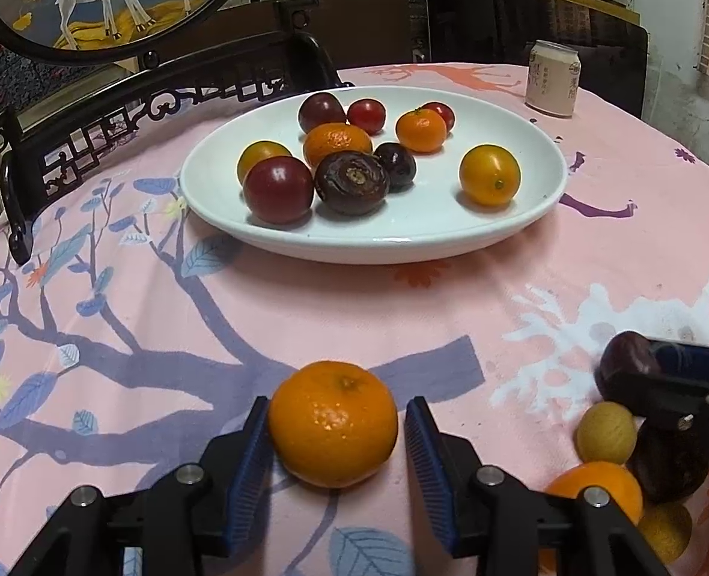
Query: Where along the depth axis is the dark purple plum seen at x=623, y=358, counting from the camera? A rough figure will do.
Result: Roughly 12 cm
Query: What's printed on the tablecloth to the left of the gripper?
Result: It has a tree design with thick branches and bluish leaves.
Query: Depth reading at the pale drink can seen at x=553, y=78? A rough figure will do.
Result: Roughly 33 cm
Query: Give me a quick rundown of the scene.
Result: A gripper is positioned around a round citrus fruit on a table covered with a cloth. Behind it is a plate holding assorted fruit, with a drink can near the back edge of the table. More fruit sits at the lower right, and a dark carved chair back shows at the upper left.
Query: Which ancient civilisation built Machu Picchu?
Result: The Inca built Machu Picchu in the 15th century.
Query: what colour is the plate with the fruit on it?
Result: White
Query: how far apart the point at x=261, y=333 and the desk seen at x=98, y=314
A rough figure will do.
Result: Roughly 11 cm
